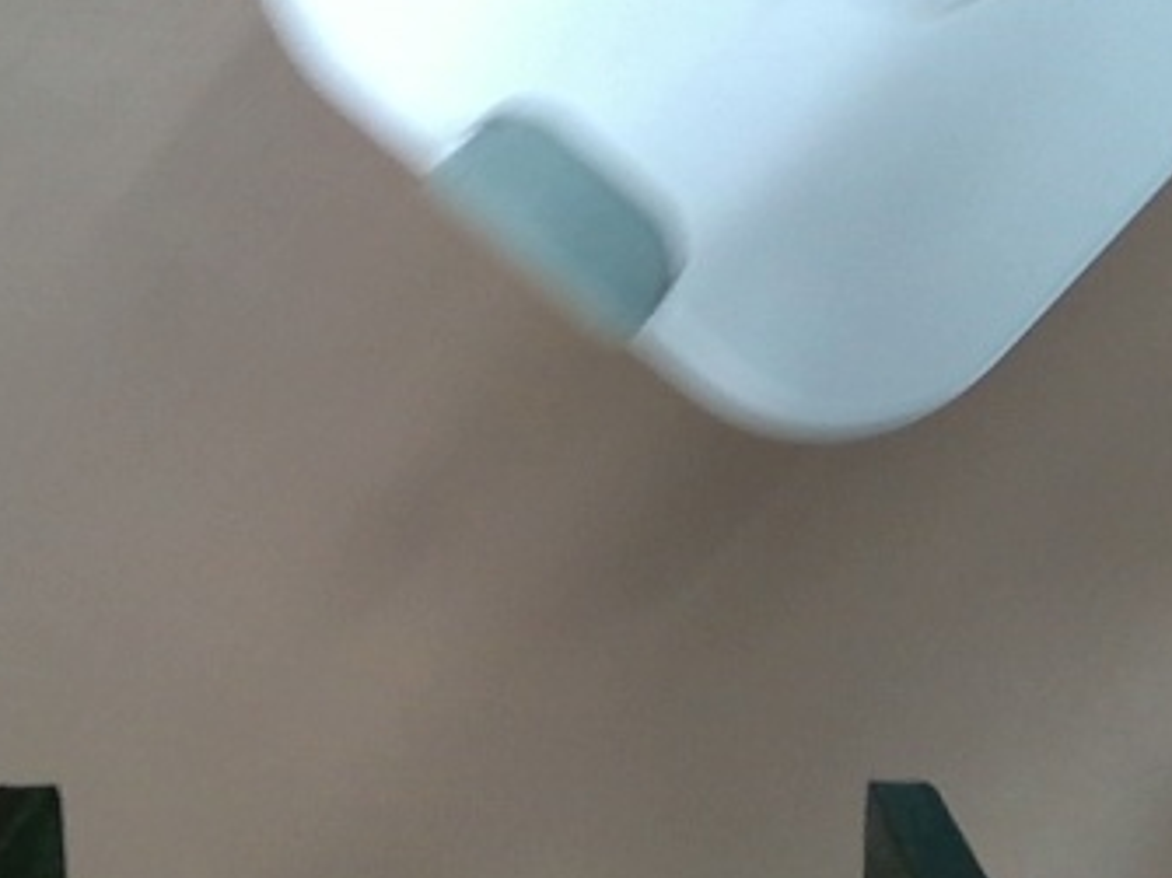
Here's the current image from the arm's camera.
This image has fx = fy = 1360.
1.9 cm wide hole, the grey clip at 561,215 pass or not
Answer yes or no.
no

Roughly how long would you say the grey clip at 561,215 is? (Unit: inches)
Somewhere around 2.4 in.

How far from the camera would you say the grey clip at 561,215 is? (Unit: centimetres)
The camera is 33.2 cm from the grey clip at 561,215.

